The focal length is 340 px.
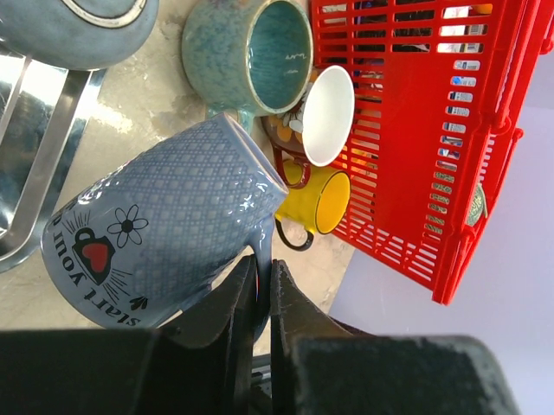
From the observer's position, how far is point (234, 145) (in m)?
0.128

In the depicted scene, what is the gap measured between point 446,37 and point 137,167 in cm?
32.4

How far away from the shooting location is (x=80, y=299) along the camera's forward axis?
0.406 ft

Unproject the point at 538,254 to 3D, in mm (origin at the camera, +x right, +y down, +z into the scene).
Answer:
(528, 91, 687)

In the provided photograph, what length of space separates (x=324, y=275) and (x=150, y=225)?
624 millimetres

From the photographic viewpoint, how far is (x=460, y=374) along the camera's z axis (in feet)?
0.104

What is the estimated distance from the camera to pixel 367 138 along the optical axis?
17.60 inches

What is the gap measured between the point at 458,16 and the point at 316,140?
0.191 meters

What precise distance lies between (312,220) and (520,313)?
545mm

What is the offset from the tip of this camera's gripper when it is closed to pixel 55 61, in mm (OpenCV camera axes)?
(-112, -103, 28)

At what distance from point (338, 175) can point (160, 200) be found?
1.139 ft

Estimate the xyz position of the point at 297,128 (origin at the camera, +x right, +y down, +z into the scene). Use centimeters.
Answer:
(1.5, -8.5, 35.0)

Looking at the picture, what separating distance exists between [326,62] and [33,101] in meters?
0.331

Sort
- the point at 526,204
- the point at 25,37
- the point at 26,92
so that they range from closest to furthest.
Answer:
the point at 25,37 < the point at 26,92 < the point at 526,204

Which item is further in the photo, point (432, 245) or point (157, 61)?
point (432, 245)

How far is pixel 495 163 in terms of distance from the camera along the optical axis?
0.627 meters

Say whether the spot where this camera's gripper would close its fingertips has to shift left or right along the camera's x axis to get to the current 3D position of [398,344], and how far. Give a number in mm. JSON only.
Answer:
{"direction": "right", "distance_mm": 20}

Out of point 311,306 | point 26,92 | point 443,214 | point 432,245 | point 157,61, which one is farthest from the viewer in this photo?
point 432,245

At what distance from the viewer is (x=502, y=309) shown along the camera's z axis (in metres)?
0.690

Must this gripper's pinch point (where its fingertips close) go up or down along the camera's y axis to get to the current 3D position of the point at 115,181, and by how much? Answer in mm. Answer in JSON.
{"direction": "up", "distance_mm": 35}

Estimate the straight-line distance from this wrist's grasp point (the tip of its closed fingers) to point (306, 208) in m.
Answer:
0.278

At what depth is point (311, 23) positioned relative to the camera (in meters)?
0.425

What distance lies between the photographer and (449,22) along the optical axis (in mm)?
313

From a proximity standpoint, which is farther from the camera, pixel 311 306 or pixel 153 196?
pixel 153 196

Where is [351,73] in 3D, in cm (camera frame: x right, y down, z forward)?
(8.4, -16.9, 41.4)

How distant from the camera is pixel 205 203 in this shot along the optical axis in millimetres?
124

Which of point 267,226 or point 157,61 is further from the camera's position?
point 157,61
